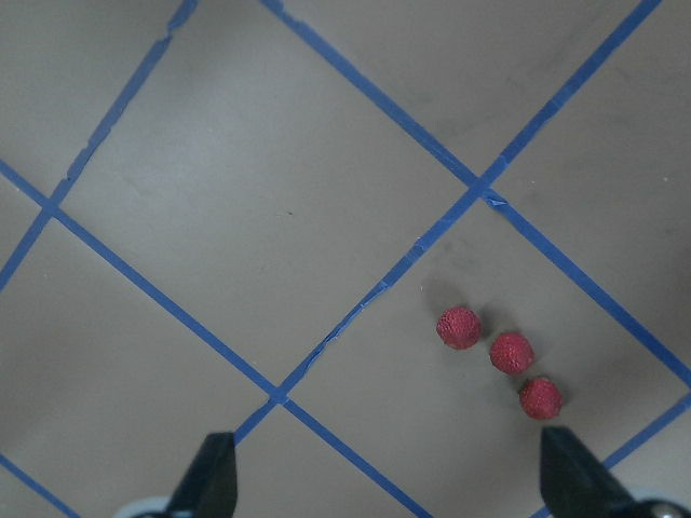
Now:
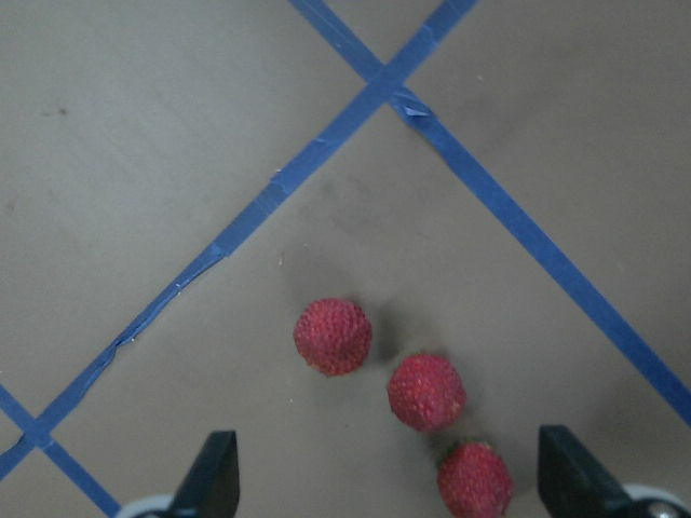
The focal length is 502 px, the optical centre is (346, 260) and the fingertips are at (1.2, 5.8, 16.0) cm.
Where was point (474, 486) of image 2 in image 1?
[542, 400]
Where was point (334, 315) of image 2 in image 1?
[462, 318]
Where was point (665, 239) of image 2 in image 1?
[643, 261]
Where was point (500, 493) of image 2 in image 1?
[556, 403]
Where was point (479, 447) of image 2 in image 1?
[542, 380]
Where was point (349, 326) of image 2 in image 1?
[470, 323]
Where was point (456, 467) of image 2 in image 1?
[531, 392]
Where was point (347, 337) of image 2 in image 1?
[471, 329]
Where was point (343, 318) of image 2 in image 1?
[467, 319]
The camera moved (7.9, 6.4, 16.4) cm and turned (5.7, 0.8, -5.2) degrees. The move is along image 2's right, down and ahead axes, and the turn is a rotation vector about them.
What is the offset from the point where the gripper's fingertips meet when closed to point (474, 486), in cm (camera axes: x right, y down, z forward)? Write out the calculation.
Match in image 1: (542, 400)
Lens distortion: small
Without the rotation = (542, 400) rotated by (-5.7, -0.8, 5.2) degrees = (525, 472)
Parallax in x = 525 - 474 = 51 px
Pixels from centre = 525 - 346 = 179 px
Depth = (focal length · move right - pixels from centre · move ahead) / parallax = (502 · 7.9 - 179 · 16.4) / 51 = (3965.8 - 2935.6) / 51 = 1030.2 / 51 = 20.2 cm
Right of the camera = (x - centre x) · depth / focal length = (474 - 346) · 20.2 / 502 = 5.2 cm
Down from the camera = (y - centre y) · depth / focal length = (486 - 260) · 20.2 / 502 = 9.1 cm
From the fingertips = (right, down, depth) - fingertips = (5.2, 9.1, 20.2) - (1.2, 5.8, 16.0) = (4.0, 3.3, 4.2) cm
Between the fingers? no
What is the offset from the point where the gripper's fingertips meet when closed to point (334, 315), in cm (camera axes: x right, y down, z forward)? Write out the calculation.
Match in image 1: (462, 318)
Lens distortion: small
Without the rotation = (462, 318) rotated by (-5.7, -0.8, 5.2) degrees = (449, 379)
Parallax in x = 449 - 334 = 115 px
Pixels from centre = 449 - 346 = 103 px
Depth = (focal length · move right - pixels from centre · move ahead) / parallax = (502 · 7.9 - 103 · 16.4) / 115 = (3965.8 - 1689.2) / 115 = 2276.6 / 115 = 19.8 cm
Right of the camera = (x - centre x) · depth / focal length = (334 - 346) · 19.8 / 502 = -0.5 cm
Down from the camera = (y - centre y) · depth / focal length = (315 - 260) · 19.8 / 502 = 2.2 cm
From the fingertips = (right, down, depth) - fingertips = (-0.5, 2.2, 19.8) - (1.2, 5.8, 16.0) = (-1.7, -3.6, 3.8) cm
Between the fingers? no
